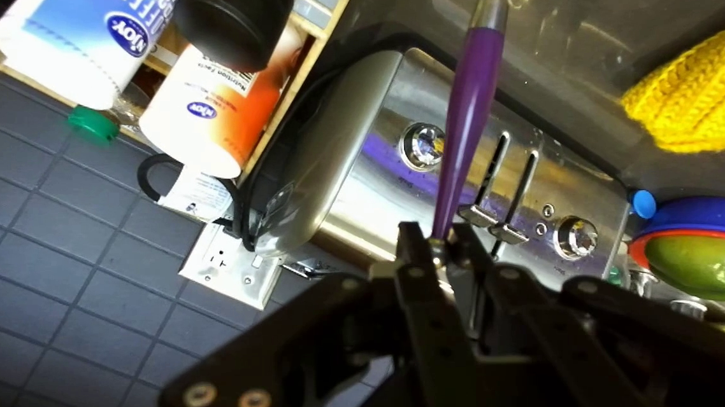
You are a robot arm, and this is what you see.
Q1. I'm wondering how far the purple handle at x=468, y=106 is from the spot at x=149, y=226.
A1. 0.517 metres.

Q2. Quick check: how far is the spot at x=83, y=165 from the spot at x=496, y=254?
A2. 0.474 metres.

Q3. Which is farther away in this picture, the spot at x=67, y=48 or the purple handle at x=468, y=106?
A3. The spot at x=67, y=48.

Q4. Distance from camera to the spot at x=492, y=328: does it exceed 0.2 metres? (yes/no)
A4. No.

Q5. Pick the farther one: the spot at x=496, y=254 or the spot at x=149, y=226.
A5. The spot at x=149, y=226.

